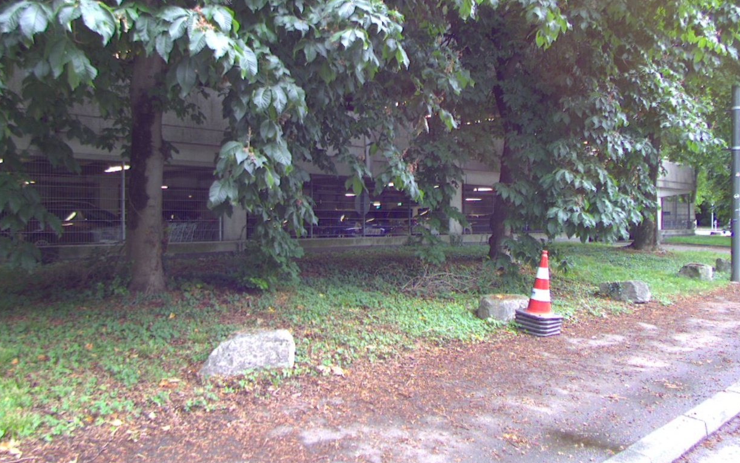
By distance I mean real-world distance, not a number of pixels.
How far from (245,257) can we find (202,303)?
113 centimetres

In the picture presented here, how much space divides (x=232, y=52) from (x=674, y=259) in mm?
15962

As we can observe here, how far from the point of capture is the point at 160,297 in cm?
665

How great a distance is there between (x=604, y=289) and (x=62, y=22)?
9441 mm

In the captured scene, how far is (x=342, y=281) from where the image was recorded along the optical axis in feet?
30.8

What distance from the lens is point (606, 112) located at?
28.9 ft

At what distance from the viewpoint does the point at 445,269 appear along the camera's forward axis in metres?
11.3

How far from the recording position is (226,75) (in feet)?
11.0

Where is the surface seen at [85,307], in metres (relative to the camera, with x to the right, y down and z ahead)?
(-2.97, 0.77, 5.98)

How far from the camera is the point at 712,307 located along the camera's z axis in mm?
9858

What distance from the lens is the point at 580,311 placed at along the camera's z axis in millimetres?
8664

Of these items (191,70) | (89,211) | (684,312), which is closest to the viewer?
(191,70)

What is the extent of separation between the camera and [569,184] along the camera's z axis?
344 inches

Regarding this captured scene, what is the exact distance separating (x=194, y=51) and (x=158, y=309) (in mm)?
3834

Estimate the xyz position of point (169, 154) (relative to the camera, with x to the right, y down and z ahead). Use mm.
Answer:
(-2457, -899, 7053)

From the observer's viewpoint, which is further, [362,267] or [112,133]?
[362,267]

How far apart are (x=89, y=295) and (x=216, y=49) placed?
4.34 metres

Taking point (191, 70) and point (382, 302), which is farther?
point (382, 302)

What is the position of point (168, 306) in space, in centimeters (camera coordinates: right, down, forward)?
(-220, 80, 635)

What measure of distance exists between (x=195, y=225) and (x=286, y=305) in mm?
5811

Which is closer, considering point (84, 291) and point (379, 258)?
point (84, 291)

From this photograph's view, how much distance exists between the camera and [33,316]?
552 centimetres

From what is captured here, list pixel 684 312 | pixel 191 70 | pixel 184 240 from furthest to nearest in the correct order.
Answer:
1. pixel 184 240
2. pixel 684 312
3. pixel 191 70
